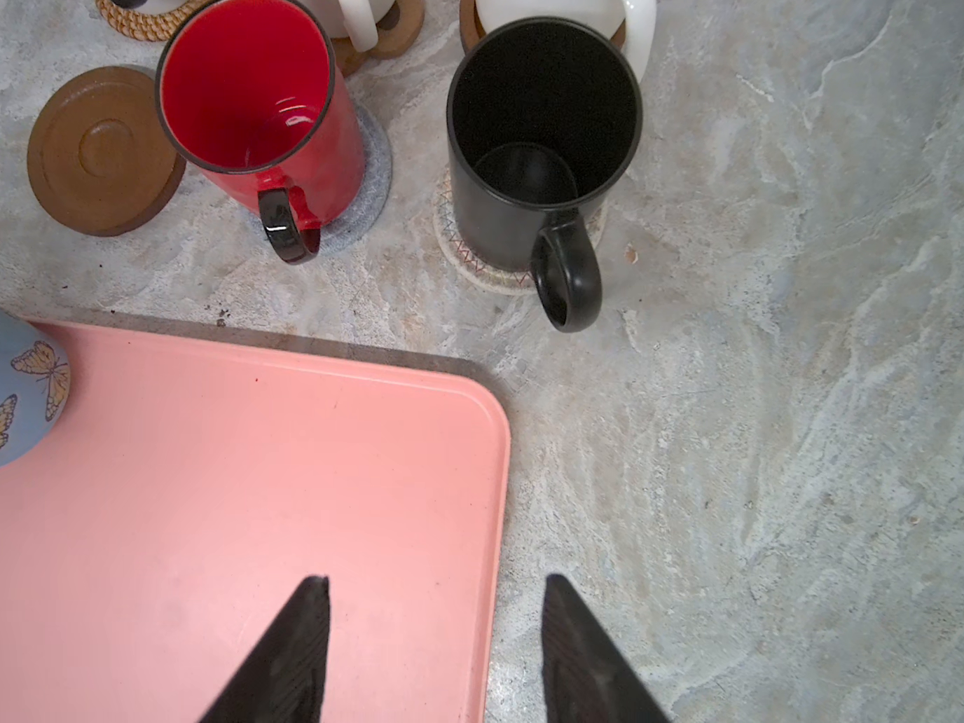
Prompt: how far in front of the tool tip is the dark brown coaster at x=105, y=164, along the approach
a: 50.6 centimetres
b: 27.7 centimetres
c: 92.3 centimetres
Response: b

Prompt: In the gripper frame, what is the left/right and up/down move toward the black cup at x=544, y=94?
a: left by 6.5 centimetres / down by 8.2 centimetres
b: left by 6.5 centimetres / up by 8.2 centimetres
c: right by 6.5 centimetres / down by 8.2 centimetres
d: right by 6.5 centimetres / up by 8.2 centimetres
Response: d

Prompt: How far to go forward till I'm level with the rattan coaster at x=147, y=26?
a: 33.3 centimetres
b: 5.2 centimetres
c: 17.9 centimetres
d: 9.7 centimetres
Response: a

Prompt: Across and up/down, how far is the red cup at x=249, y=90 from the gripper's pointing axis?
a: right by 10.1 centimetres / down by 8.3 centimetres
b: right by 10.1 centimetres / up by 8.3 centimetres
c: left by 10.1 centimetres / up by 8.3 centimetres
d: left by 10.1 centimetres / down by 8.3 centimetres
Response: c

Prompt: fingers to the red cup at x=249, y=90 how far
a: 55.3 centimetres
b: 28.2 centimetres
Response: b

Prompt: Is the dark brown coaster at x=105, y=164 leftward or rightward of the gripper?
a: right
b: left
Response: b

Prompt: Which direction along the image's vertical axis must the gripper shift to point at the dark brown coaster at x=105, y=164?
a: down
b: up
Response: b

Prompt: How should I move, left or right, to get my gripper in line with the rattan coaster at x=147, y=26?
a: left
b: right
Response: a

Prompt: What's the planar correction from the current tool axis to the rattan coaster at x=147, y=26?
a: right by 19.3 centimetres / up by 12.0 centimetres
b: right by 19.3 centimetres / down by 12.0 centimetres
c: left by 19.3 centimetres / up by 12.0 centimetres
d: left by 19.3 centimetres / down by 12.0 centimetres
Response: c

